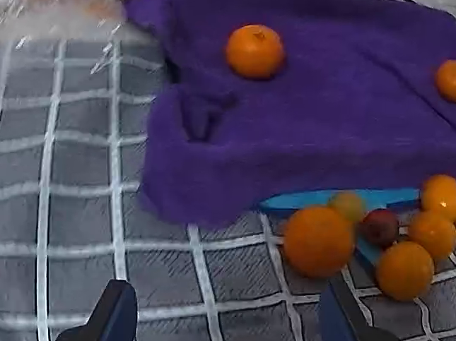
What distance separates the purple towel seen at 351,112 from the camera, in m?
The camera is 0.324 m from the purple towel seen at 351,112.
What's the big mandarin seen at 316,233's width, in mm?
It measures about 39 mm.
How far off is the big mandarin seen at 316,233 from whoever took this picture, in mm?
It's roughly 224 mm from the lens.
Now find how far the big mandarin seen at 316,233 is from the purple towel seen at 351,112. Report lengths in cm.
That's roughly 13.8 cm.
